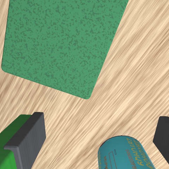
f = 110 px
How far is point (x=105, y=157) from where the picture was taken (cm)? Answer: about 10.4 cm
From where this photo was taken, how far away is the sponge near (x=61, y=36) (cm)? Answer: about 7.2 cm
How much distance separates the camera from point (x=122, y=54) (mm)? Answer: about 101 mm
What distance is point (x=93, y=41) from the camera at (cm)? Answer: about 7.2 cm
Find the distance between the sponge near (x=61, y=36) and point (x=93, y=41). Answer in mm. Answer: about 20 mm
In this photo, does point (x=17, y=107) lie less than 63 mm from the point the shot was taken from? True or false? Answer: false
